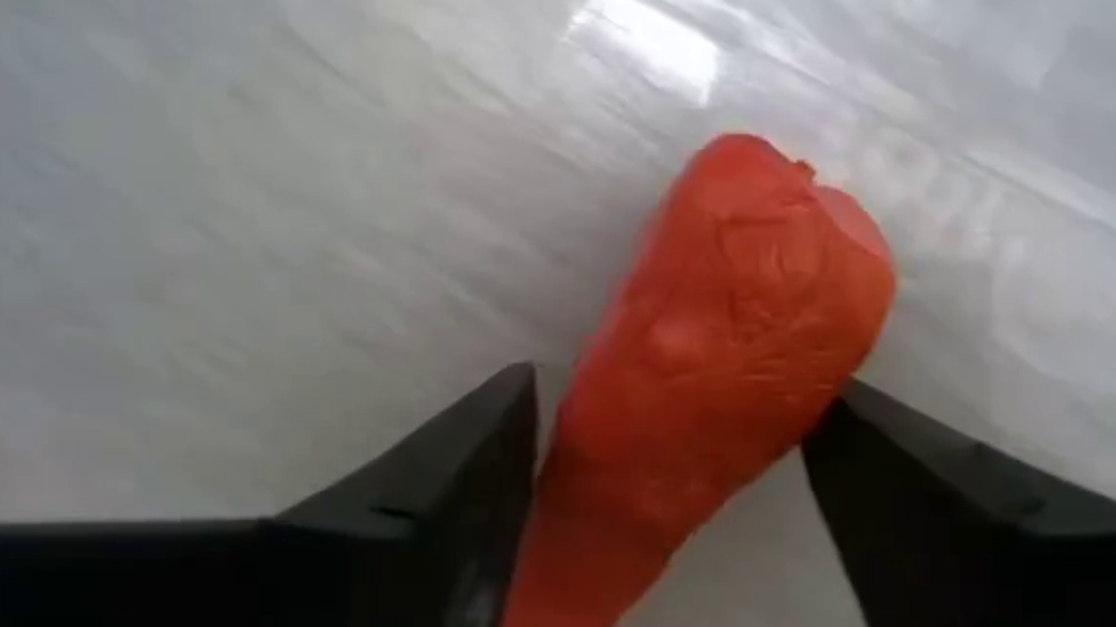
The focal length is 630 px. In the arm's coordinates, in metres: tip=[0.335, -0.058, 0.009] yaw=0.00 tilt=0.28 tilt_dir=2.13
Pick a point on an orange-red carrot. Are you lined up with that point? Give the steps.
Orange-red carrot: pixel (707, 379)
Going straight down, the gripper lands at: (663, 390)
Offset right in the picture: about 0.007 m
Offset up in the picture: about 0.010 m
Picture right, in the arm's axes = (cos(yaw), sin(yaw)) = (cos(0.00), sin(0.00)) = (1.000, 0.000)
Picture up, in the arm's axes = (-sin(yaw), cos(yaw)) = (0.000, 1.000)
Move = offset right * picture right + offset up * picture up = 0.007 * (1.000, 0.000) + 0.010 * (0.000, 1.000) = (0.007, 0.010) m
Target = tip + move = (0.335, -0.058) + (0.007, 0.010) = (0.342, -0.048) m
Distance to move = sqrt(0.007^2 + 0.010^2) = 0.012 m
Lined up (within 0.02 m)? 0.012 < 0.02, so yes
